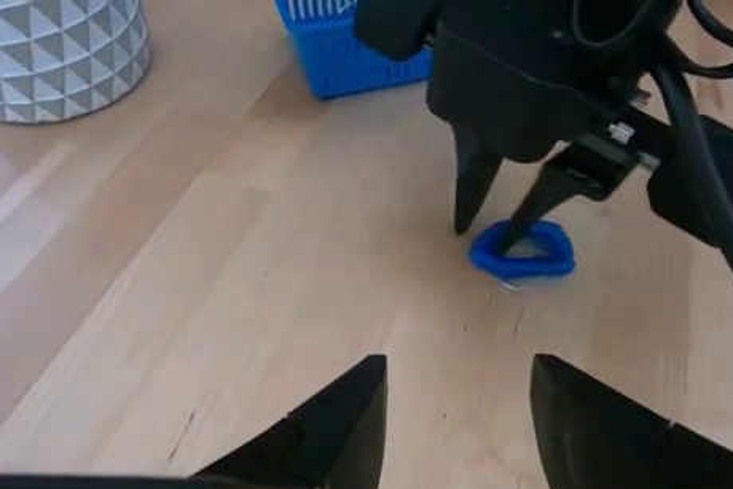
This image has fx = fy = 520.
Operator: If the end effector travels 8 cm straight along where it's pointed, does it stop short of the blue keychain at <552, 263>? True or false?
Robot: true
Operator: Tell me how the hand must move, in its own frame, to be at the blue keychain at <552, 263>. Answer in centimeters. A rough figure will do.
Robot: 7 cm right, 2 cm down and 16 cm forward
